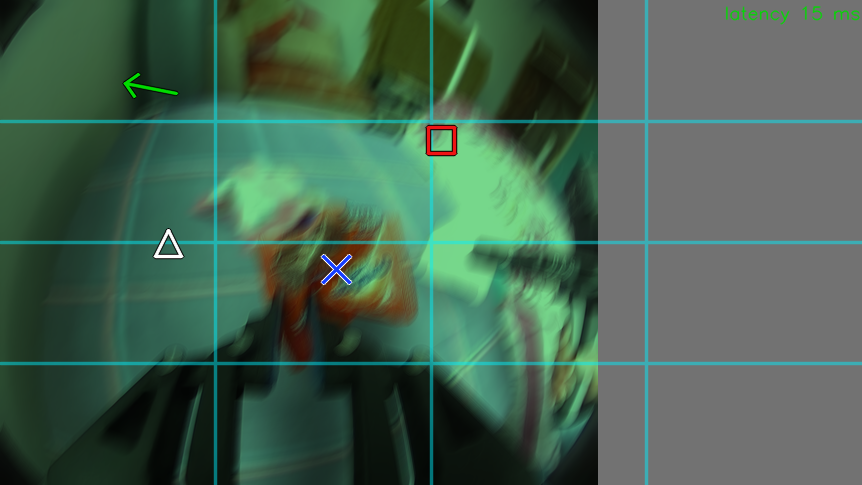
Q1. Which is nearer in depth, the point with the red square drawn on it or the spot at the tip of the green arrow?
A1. The spot at the tip of the green arrow.

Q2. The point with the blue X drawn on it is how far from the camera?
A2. 12.7 cm.

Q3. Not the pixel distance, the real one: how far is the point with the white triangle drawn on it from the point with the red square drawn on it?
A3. 79.7 cm.

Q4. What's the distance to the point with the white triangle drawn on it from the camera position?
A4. 19.6 cm.

